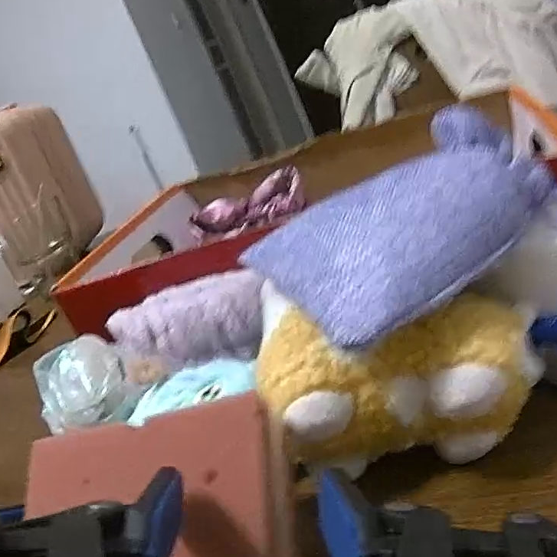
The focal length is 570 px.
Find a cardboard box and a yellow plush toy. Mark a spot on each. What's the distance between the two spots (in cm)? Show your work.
Cardboard box: pixel (110, 280), depth ≈ 33.5 cm
Yellow plush toy: pixel (450, 380), depth ≈ 17.0 cm
Offset in the image plane ≈ 15.6 cm
Depth offset = 33.5 - 17.0 = 16.5 cm
Total distance = sqrt(offset in the image plane^2 + depth offset^2) = sqrt(15.6^2 + 16.5^2) = 22.7 cm
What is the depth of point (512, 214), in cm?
18.0
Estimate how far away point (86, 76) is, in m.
2.700
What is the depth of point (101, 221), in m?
0.798
